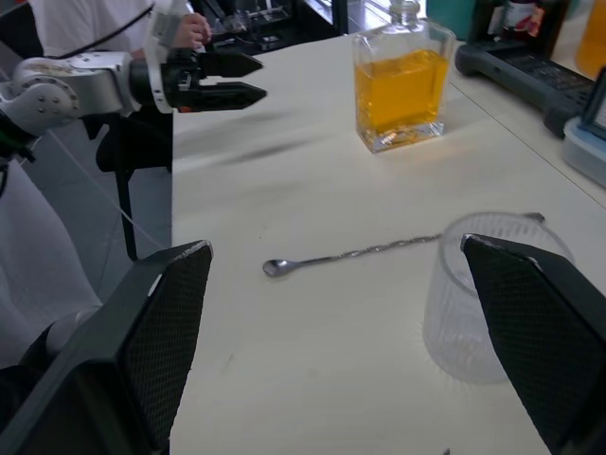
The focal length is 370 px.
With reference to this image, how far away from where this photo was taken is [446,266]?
0.199 metres

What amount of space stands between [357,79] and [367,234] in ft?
0.568

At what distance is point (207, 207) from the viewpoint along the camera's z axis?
1.277 feet

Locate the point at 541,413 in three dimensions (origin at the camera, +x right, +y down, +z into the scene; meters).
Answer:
(0.047, 0.038, 0.073)

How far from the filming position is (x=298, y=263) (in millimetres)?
325

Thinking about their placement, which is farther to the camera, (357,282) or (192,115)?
(192,115)

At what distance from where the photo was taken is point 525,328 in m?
0.076

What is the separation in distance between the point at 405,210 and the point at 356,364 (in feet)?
0.524

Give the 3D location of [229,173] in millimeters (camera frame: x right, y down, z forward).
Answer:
(-86, -57, 427)

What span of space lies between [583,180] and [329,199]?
245 millimetres

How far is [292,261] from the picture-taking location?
32.8cm

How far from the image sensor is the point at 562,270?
0.233 feet

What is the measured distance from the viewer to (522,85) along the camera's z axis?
1.410 ft

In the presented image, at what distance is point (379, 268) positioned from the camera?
313 millimetres

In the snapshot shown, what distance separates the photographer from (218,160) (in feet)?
1.467

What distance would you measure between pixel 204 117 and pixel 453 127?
0.330 metres

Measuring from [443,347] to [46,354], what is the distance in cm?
48.4

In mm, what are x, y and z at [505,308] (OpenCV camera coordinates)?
(46, 19, 84)

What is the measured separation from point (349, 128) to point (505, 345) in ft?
1.339

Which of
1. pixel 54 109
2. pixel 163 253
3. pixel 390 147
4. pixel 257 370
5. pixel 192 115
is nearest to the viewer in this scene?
pixel 163 253

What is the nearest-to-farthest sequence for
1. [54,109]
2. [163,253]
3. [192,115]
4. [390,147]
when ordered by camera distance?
[163,253], [54,109], [390,147], [192,115]

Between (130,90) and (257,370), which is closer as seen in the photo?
(257,370)

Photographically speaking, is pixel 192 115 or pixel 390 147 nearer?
pixel 390 147
